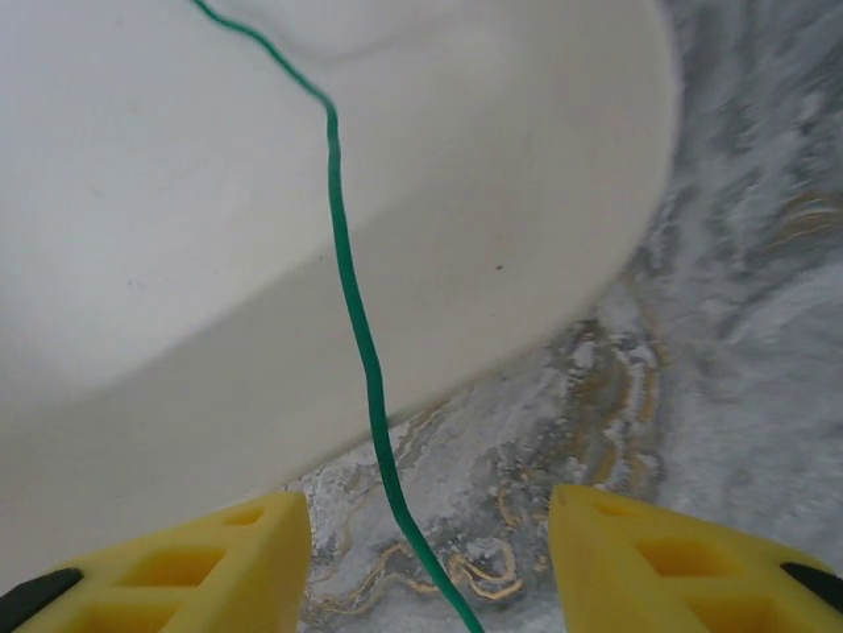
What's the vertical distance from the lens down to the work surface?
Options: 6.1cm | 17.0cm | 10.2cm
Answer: 17.0cm
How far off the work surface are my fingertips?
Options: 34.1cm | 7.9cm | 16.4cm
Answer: 7.9cm
